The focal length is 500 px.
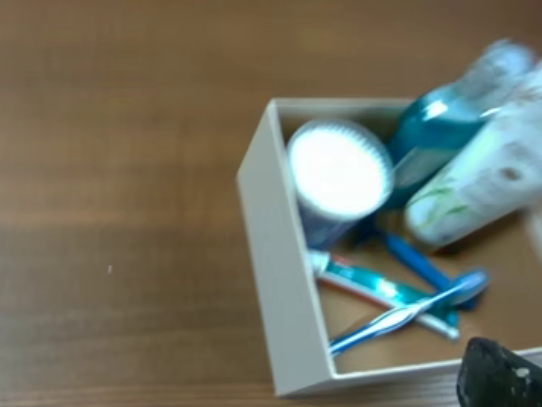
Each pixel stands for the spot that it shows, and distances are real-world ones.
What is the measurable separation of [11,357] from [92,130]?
0.191 m

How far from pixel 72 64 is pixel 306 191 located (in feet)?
0.833

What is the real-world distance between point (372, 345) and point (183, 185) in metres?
0.197

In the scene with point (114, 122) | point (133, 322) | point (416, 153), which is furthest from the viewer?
point (114, 122)

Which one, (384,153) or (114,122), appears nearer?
(384,153)

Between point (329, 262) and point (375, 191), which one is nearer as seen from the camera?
point (375, 191)

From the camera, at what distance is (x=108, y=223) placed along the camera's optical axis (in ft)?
1.240

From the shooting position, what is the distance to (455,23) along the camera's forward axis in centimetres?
60.9

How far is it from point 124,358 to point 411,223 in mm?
252

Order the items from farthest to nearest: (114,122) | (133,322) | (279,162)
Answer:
(114,122)
(133,322)
(279,162)

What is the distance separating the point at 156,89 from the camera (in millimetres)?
447

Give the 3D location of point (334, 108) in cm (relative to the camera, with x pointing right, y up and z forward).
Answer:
(4.5, 6.9, 36.5)

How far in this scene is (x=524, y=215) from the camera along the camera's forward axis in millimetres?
374

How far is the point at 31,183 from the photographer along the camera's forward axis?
1.228 ft

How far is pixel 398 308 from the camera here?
0.395m

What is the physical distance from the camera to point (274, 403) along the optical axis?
13.99 inches

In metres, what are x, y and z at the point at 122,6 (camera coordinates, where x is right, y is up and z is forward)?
(-0.150, 0.199, 0.481)

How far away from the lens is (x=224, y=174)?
1.402ft

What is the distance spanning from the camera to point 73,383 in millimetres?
323

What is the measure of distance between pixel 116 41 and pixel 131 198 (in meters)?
0.169

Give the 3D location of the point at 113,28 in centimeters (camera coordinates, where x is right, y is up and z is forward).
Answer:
(-15.4, 17.2, 46.6)

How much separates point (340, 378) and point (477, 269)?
0.684ft
